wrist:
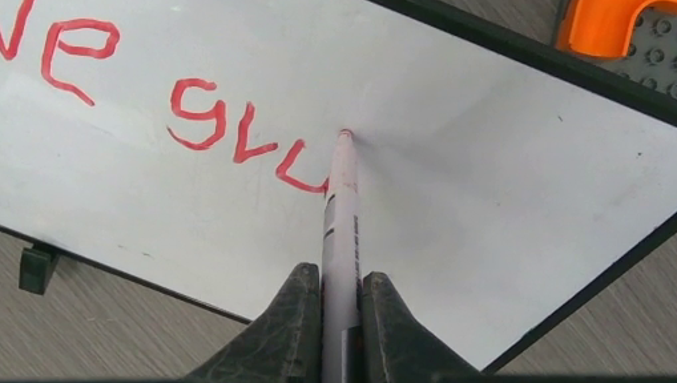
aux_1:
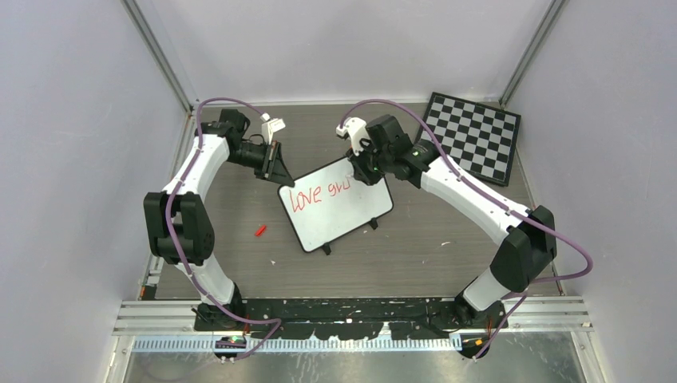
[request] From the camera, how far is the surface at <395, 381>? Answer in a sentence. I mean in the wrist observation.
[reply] I'd say 3.1 inches.
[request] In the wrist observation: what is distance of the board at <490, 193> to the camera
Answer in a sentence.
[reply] The camera is 7.5 inches from the board at <490, 193>.
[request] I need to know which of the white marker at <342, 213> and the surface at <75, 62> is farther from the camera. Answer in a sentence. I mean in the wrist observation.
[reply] That's the surface at <75, 62>.
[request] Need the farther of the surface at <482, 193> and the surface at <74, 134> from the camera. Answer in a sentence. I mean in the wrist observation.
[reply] My answer is the surface at <74, 134>.
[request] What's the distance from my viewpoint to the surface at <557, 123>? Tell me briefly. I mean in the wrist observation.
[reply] About 6.4 inches.
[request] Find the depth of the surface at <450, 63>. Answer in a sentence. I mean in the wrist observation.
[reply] It's about 6.2 inches away.
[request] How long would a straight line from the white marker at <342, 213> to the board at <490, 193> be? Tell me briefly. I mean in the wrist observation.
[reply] Roughly 2.3 inches.
